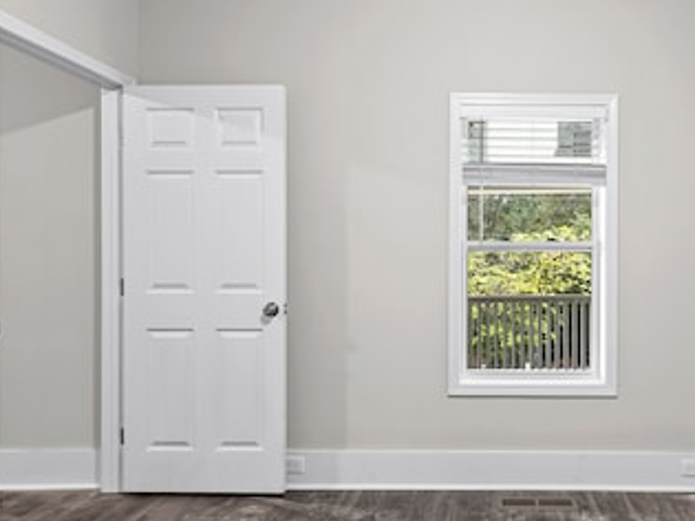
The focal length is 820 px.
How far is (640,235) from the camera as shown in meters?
4.39

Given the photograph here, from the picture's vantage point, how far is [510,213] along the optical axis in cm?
462

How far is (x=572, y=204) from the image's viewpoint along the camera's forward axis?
459cm

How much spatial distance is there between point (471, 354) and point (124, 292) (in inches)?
75.4

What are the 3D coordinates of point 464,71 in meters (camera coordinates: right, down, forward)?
(0.66, -1.05, 4.53)

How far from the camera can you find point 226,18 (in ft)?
15.5

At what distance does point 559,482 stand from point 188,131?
9.04 feet

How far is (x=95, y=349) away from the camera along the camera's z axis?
4775 millimetres

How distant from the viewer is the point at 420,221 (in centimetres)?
456

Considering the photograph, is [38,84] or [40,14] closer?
[40,14]

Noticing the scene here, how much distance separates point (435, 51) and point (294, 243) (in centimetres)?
133

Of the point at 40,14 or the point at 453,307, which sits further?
the point at 453,307

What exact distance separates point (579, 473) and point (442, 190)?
1730 mm

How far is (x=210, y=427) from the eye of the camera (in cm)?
452

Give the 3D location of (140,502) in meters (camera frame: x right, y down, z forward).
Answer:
(-1.04, 1.24, 4.45)

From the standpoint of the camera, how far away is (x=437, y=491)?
4.44 meters

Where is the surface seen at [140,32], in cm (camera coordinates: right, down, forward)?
(-114, -128, 482)

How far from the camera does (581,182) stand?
4.52 metres

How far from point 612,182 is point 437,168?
3.19ft

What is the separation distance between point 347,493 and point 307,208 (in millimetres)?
1565
